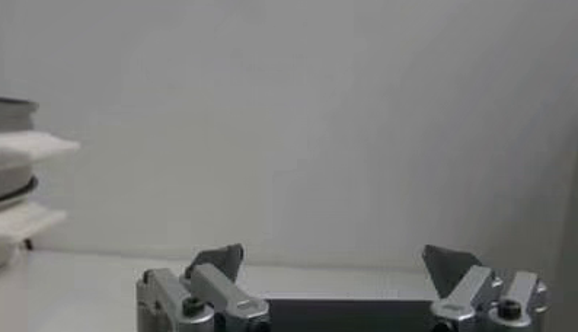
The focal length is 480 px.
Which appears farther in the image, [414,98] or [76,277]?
[414,98]

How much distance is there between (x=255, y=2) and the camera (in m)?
0.666

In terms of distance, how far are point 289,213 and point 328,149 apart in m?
0.112

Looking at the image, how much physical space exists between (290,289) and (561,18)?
0.563 meters

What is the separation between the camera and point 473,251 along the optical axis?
2.413 ft

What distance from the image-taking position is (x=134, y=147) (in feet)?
2.272

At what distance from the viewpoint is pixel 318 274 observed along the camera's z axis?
699mm

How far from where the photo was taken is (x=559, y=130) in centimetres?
71.2

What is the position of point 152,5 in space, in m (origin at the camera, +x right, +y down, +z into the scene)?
(-0.190, -0.224, 0.662)

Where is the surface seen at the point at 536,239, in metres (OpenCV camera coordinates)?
(0.391, 0.116, 0.737)

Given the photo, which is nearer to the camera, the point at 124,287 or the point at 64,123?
the point at 124,287

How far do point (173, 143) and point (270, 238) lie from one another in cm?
19.7

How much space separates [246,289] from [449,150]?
357 millimetres

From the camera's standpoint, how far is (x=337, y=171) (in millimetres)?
708

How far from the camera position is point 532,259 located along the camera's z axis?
2.435 feet

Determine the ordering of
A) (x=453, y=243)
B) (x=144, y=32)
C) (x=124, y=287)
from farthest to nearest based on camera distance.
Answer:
1. (x=453, y=243)
2. (x=144, y=32)
3. (x=124, y=287)

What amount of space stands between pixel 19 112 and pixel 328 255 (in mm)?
469

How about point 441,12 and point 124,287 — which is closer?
point 124,287

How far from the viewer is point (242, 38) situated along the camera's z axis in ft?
2.209

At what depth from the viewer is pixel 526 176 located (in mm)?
721

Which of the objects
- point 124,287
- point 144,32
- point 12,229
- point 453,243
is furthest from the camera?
point 453,243

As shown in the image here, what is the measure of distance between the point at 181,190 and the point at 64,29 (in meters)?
0.274

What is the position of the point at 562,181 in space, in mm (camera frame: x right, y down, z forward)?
(429, 24, 725)
